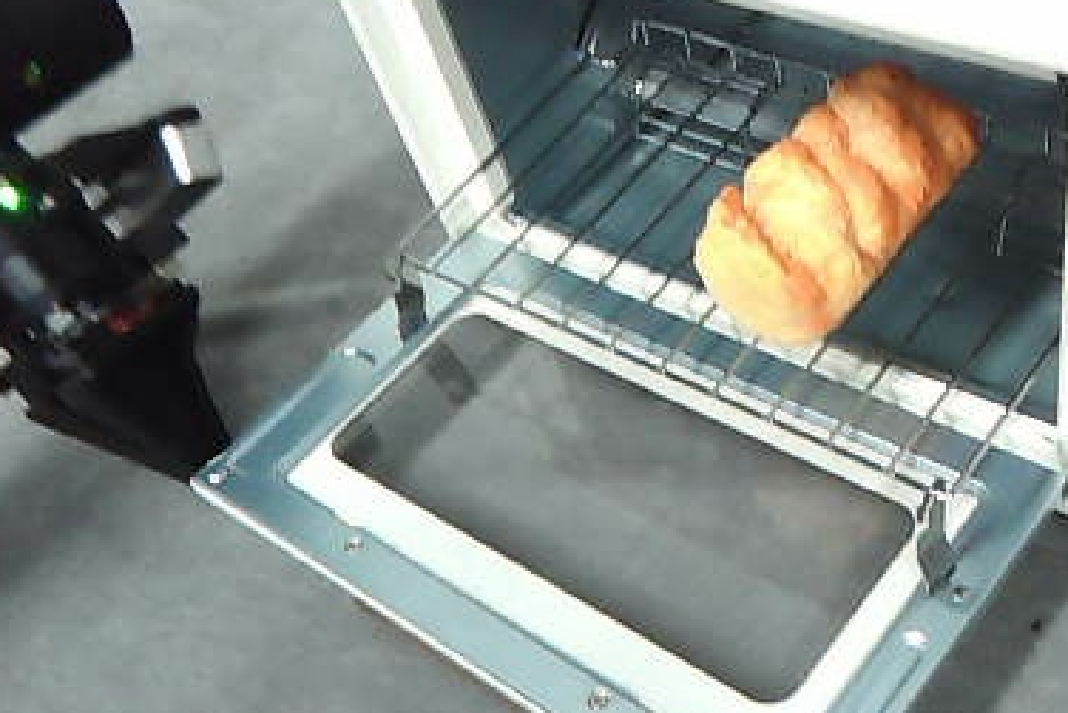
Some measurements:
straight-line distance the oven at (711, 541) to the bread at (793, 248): 12.9 centimetres
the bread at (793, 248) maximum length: 10.0 centimetres
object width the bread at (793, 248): 5.2 centimetres
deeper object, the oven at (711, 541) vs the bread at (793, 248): the oven
